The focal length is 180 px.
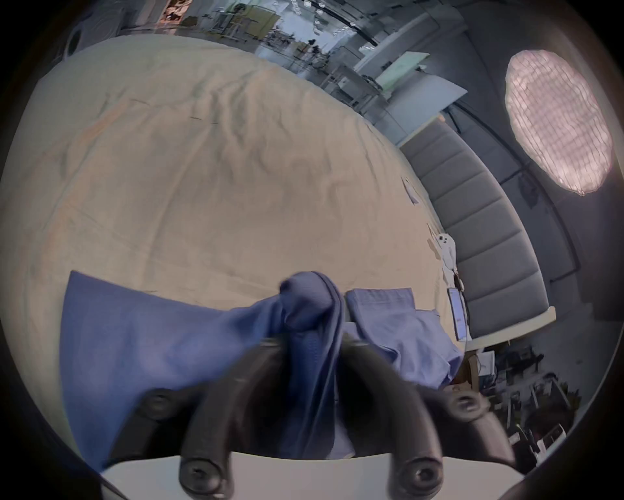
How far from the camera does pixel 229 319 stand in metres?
0.11

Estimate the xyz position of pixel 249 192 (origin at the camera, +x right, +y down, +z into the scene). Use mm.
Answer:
(-62, -58, 172)

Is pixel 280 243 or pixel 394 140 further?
pixel 394 140

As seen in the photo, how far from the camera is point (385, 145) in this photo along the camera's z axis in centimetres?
73.0

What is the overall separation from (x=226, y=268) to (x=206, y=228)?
36mm

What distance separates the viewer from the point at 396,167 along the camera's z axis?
0.65m

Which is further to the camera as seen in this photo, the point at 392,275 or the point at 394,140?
the point at 394,140

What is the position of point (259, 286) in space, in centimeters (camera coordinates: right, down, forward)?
(-4.2, 2.8, 14.1)

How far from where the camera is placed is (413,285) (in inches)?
11.94

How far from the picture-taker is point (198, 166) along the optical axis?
0.478 feet

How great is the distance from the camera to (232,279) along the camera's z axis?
0.13m

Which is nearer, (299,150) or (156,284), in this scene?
(156,284)

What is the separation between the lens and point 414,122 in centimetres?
200.5

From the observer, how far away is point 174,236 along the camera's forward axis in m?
0.11

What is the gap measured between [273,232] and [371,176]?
33.0cm

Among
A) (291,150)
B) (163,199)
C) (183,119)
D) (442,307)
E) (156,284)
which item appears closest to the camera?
(156,284)

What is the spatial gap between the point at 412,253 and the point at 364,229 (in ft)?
0.55

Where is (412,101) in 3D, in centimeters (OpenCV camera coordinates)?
(163.7, -243.6, 208.0)

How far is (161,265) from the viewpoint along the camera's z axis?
0.10 meters

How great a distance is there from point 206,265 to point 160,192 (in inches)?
3.04

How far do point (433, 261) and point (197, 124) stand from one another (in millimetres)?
577

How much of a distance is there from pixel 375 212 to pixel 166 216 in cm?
31.2

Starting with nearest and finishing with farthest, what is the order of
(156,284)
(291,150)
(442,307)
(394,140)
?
(156,284)
(291,150)
(442,307)
(394,140)
